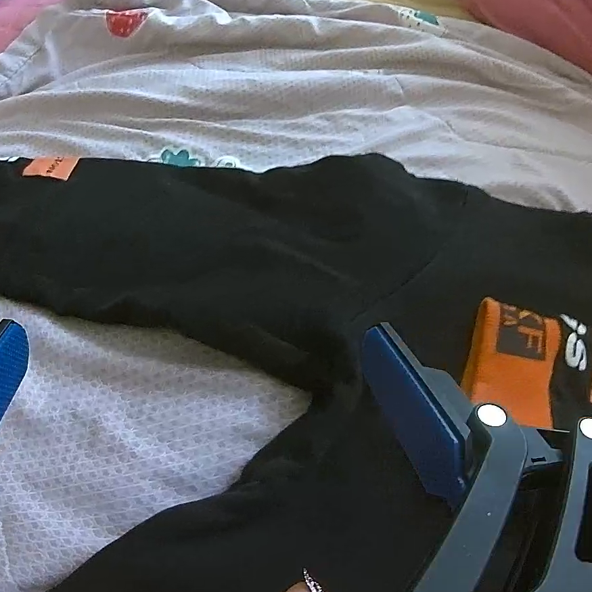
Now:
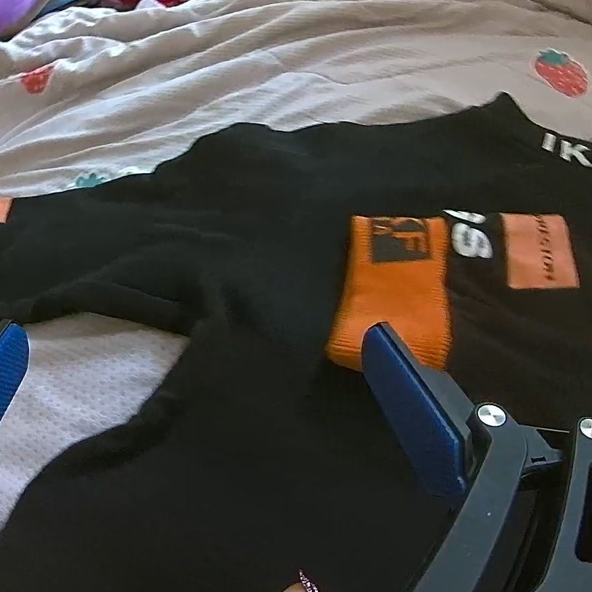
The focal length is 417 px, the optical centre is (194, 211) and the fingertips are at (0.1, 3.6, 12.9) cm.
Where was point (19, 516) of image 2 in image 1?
[81, 578]
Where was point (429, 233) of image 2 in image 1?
[546, 334]
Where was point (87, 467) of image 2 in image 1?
[180, 534]
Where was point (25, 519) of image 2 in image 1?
[87, 581]
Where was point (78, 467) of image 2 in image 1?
[170, 533]
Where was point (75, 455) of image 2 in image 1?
[169, 521]
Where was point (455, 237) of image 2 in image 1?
[566, 344]
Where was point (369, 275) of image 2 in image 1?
[492, 363]
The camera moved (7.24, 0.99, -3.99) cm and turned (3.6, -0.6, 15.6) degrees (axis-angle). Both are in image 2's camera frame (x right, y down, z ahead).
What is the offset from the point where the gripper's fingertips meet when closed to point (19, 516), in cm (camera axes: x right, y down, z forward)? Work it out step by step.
In image 1: (81, 578)
Lens distortion: too large to triangulate
Depth by eye ≈ 12.6 cm
Right of the camera ≈ -7.3 cm
Down from the camera ≈ 12.6 cm
Offset = (right, down, depth) - fingertips = (-7.3, 12.6, 12.6) - (0.1, 3.6, 12.9) = (-7.4, 9.0, -0.3) cm
If I closed now, would that point be between the fingertips? no
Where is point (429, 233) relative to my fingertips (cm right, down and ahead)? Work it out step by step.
In image 1: (546, 334)
Lens distortion: too large to triangulate
Depth by eye ≈ 18.0 cm
Right of the camera ≈ 11.5 cm
Down from the camera ≈ 1.1 cm
Offset = (right, down, depth) - fingertips = (11.5, 1.1, 18.0) - (0.1, 3.6, 12.9) = (11.4, -2.5, 5.1) cm
If I closed now, would that point be between the fingertips? no
